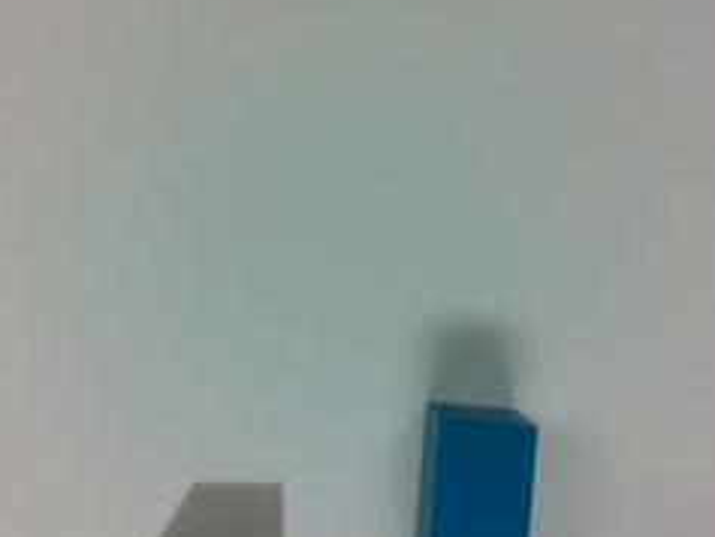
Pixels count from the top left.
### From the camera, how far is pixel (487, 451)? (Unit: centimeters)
Maybe 27.6 centimeters.

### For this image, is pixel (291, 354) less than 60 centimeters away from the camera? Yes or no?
yes

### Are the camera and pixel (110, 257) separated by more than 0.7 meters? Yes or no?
no

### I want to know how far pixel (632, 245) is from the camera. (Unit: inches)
Somewhere near 11.8 inches.

